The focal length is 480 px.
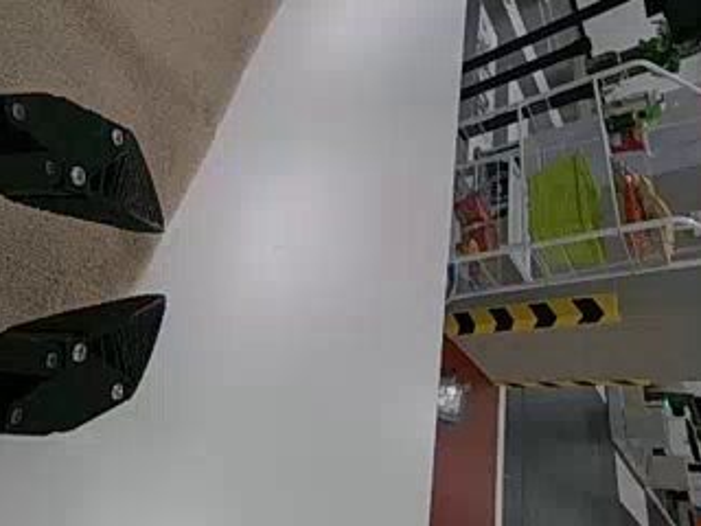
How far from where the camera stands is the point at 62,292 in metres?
0.233

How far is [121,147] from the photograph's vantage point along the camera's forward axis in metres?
0.170

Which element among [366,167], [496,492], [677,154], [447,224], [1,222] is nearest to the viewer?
[1,222]

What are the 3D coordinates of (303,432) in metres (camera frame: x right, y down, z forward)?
(-0.037, 0.130, 0.364)

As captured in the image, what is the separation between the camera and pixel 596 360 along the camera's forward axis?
2438mm

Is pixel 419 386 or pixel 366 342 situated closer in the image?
pixel 366 342

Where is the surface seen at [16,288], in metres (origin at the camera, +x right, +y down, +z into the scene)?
(-0.158, 0.012, 0.216)

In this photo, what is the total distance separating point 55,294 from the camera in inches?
9.05

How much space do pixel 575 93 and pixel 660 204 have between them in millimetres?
735

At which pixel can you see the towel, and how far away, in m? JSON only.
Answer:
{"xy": [36, 257], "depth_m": 0.226}

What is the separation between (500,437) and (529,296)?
1160mm

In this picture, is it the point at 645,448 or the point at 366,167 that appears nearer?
the point at 366,167

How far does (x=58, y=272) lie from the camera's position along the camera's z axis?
0.233 metres

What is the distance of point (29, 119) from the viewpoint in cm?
13.2

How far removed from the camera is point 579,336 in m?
2.279

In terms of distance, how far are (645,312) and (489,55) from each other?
131.9cm

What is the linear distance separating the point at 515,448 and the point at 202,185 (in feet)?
10.835

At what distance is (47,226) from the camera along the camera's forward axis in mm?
233
